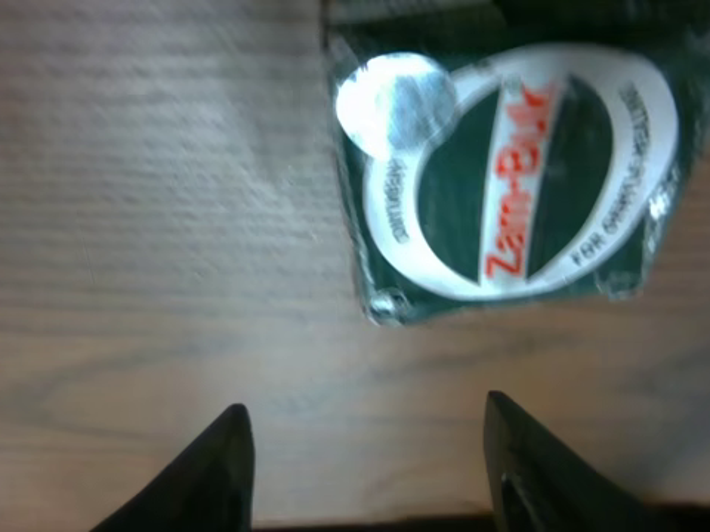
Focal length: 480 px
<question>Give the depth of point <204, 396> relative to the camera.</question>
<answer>Around 17.4 centimeters.</answer>
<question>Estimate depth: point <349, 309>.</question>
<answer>Around 14.3 centimeters.</answer>
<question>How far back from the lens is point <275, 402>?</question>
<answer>Around 18.0 centimeters.</answer>
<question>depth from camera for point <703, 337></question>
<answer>Around 16.6 centimeters.</answer>
